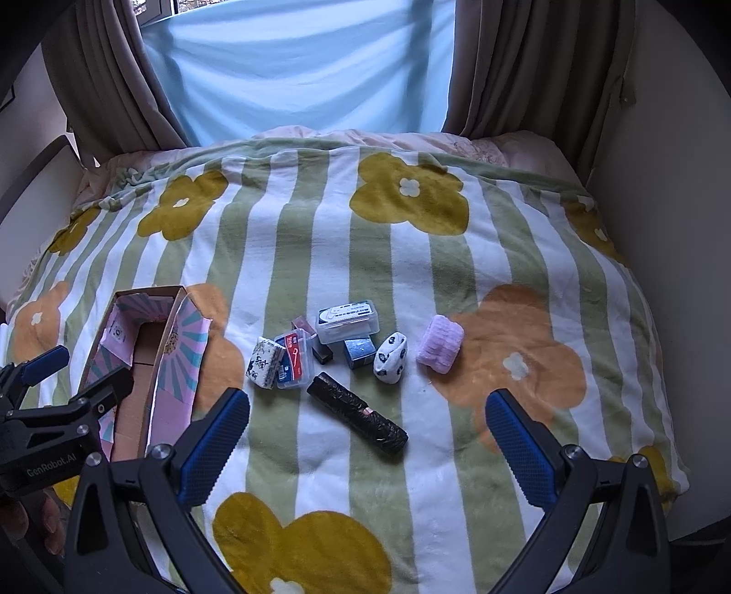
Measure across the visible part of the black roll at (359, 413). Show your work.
True size ≈ 3.9 cm
Edge pixels: (349, 427), (367, 403)
Size in pixels = √((367 − 349)² + (427 − 403)²) = 30 px
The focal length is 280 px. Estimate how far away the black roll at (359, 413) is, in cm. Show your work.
Distance = focal length × true size / size in pixels = 280 × 3.9 / 30 = 36.4 cm
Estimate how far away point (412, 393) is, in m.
0.380
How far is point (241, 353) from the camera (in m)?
0.403
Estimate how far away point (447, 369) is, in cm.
37.9
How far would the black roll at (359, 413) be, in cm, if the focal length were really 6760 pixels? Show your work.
Distance = focal length × true size / size in pixels = 6760 × 3.9 / 30 = 878.8 cm
